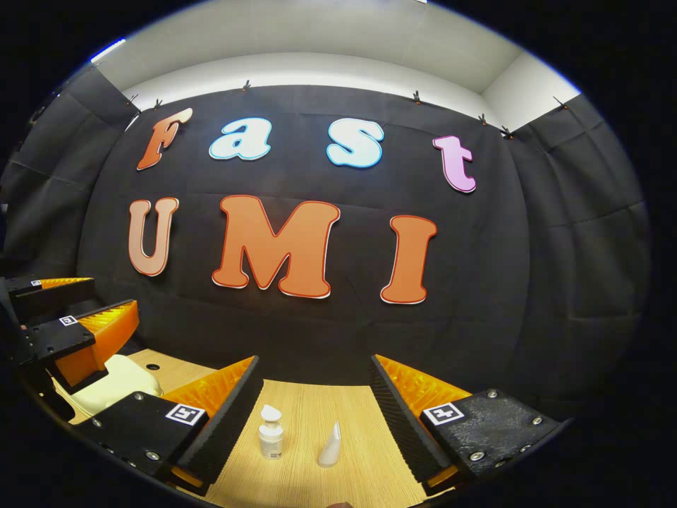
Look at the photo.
Depth check: is the point at (171, 295) in front of the point at (492, 259) from the camera's point of view? Answer yes or no.
yes
How far is the point at (144, 147) from me, looking through this camera?
Roughly 0.580 meters.
I'm wondering how far the point at (160, 240) is from the point at (144, 147).
It comes to 0.522 meters.
What distance is there between the black cloth wall near (311, 331) and the point at (171, 295)?
Straight line: 0.507 meters.
how far away is the black cloth wall near (311, 331) from the camera in this shot
That's 0.666 meters.
In terms of distance to the camera, which is greater: the point at (248, 161) or the point at (297, 406)?
The point at (248, 161) lies farther out.
Compute the norm of the vector from the point at (492, 259) to the point at (166, 286).
Approximately 1.232 meters.
